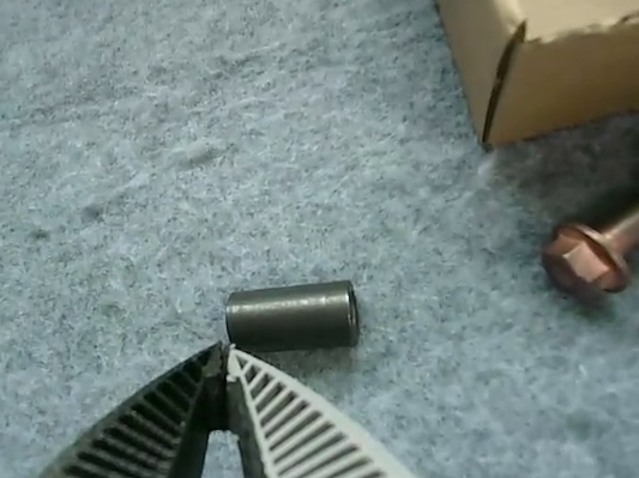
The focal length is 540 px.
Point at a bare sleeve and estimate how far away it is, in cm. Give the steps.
Location: (291, 314)
Edge pixels: (225, 321), (357, 313)
Span in the image = sqrt((357 - 225)^2 + (321 - 313)^2) = 132 px
Physical span: about 3.5 cm
Depth = focal length * physical span / span in the image = 540 * 3.5 / 132 = 14.3 cm
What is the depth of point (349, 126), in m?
0.165
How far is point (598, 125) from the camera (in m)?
0.143
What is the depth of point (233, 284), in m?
0.165
